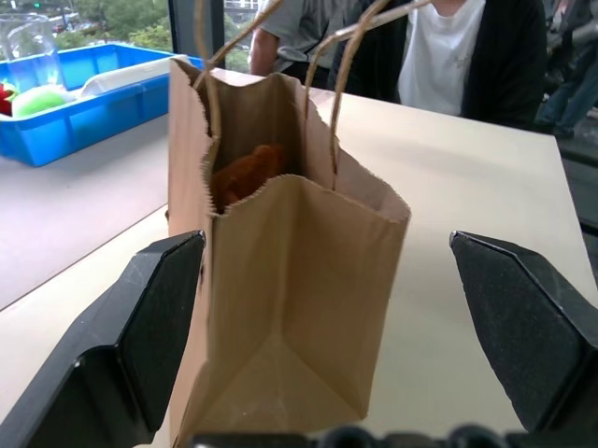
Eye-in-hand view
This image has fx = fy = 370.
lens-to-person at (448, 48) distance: 84.0 cm
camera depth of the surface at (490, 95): 83.5 cm
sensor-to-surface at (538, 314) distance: 6.9 cm
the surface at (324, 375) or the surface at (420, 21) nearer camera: The surface at (324, 375)
